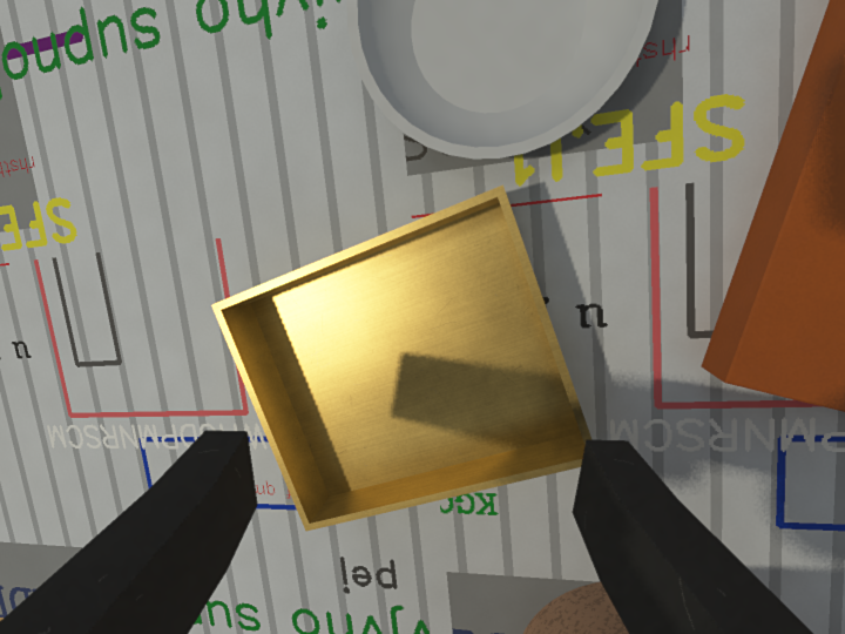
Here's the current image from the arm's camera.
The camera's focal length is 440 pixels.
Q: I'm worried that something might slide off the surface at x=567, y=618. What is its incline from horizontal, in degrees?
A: 81
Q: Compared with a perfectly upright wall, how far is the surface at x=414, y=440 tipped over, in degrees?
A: 90
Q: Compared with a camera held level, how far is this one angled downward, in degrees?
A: 75
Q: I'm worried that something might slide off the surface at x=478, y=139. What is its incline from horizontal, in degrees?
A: 54
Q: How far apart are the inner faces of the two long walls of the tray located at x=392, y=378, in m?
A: 0.076
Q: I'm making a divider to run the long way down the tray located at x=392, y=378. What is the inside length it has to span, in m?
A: 0.092
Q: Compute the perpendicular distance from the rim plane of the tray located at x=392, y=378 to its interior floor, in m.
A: 0.016
